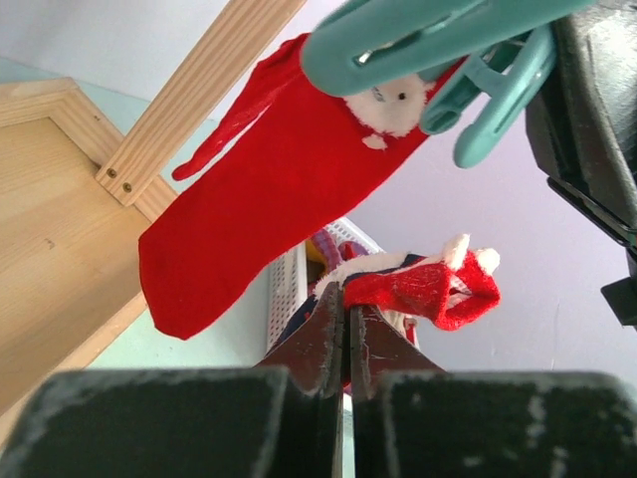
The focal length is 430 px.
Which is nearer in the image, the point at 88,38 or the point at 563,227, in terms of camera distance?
the point at 88,38

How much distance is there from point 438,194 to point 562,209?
0.222 meters

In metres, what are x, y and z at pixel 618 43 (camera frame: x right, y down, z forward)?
(0.082, -0.054, 0.110)

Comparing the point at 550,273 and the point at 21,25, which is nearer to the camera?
the point at 21,25

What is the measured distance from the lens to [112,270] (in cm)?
44.8

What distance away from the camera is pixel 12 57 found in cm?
51.0

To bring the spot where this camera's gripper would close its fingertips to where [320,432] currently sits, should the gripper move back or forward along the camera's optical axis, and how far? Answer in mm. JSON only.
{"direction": "back", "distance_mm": 97}

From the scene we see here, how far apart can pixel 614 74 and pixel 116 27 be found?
0.573 metres

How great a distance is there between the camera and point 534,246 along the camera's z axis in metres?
0.734

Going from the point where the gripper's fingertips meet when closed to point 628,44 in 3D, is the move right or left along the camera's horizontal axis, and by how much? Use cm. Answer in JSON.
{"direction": "right", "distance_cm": 7.5}

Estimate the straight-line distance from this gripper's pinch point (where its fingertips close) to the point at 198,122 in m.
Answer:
0.352

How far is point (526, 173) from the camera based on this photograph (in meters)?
0.738

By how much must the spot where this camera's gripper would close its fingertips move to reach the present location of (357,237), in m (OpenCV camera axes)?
(0.059, -0.021, 0.594)

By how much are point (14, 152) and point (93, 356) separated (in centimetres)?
23.9

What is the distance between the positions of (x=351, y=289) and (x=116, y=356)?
35.1cm

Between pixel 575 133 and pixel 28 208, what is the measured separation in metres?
0.453

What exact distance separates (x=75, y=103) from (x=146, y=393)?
1.776ft

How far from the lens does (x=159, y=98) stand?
0.442 m

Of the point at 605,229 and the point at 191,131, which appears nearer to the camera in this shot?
the point at 605,229

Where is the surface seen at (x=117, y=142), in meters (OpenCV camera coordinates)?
(-0.219, -0.106, 0.488)

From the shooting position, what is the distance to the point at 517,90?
0.366 ft

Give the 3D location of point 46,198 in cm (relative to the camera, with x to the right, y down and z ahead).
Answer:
(-26.4, -3.9, 43.7)

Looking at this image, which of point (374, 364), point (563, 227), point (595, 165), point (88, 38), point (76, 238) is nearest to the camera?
point (374, 364)

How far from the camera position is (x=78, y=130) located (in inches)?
19.52

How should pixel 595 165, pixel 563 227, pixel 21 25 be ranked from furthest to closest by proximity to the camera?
pixel 563 227 > pixel 21 25 > pixel 595 165

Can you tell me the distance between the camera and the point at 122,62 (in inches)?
23.14

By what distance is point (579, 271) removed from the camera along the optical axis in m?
0.700
